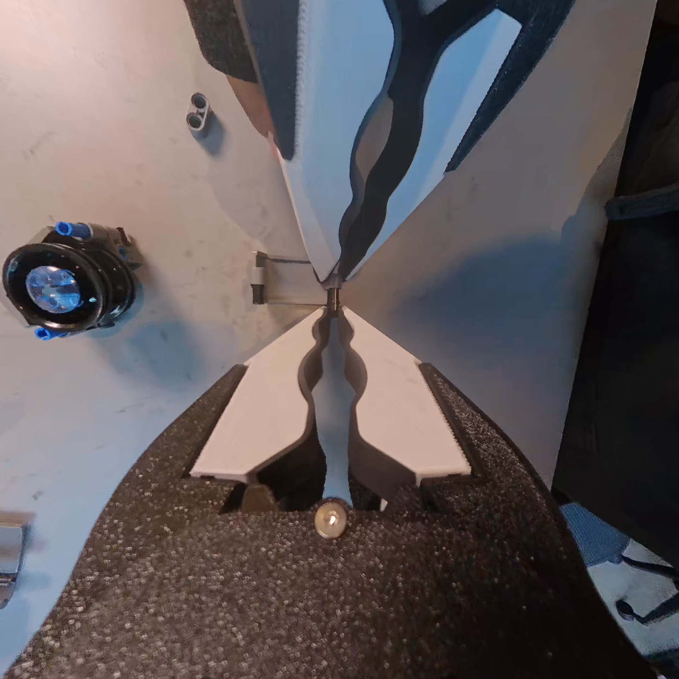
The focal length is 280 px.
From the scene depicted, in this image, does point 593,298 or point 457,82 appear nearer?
point 457,82

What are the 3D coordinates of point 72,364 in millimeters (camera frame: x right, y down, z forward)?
(-124, 12, 132)

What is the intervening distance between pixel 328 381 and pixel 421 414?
8.9 centimetres

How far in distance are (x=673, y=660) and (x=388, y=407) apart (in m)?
3.205

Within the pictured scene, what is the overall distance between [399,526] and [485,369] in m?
0.160

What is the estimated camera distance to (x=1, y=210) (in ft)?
0.385

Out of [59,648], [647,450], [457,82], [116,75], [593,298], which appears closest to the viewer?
[59,648]

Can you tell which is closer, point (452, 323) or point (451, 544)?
point (451, 544)

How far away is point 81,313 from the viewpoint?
0.103 m

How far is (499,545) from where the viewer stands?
49mm

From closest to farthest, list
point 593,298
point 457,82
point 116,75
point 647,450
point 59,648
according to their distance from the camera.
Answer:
point 59,648 < point 457,82 < point 116,75 < point 647,450 < point 593,298

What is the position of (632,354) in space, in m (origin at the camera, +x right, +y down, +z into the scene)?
(0.169, 0.008, 0.164)

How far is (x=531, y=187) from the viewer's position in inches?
6.79

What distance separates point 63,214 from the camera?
0.401ft

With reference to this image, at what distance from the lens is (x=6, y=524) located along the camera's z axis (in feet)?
0.433

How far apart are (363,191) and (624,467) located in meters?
0.226

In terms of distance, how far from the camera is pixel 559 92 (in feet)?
0.545

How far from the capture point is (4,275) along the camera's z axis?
0.312ft

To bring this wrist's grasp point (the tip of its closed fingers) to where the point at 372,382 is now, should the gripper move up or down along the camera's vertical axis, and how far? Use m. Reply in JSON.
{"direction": "down", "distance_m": 0.028}

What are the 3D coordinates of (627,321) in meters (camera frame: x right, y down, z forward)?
(0.169, -0.010, 0.167)

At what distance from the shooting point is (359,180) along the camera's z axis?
14.2 cm

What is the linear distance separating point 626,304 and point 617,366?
0.037m

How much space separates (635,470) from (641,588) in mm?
2398

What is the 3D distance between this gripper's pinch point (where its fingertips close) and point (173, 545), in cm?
11.8

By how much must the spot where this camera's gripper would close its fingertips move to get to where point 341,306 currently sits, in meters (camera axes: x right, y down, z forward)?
(0.001, -0.004, 0.005)

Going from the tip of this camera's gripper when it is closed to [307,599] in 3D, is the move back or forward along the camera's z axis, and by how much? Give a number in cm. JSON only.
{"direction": "back", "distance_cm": 11.0}

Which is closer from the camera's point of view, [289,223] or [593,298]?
[289,223]
